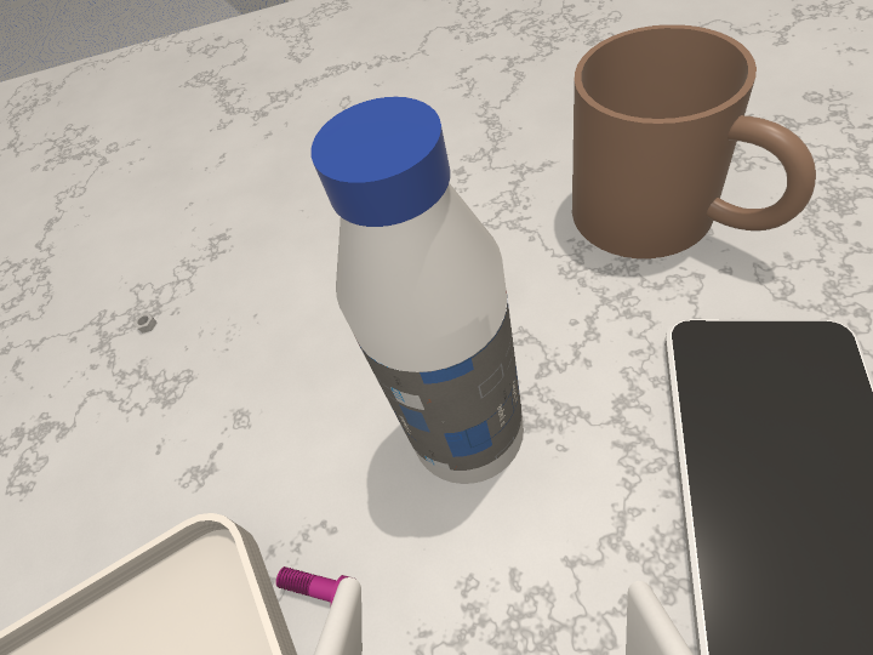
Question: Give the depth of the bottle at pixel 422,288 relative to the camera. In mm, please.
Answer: 142

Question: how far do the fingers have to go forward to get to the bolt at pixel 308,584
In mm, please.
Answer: 77

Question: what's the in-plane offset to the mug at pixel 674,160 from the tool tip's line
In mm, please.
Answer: right 83, up 126

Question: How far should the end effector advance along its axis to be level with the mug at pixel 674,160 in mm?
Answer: 119

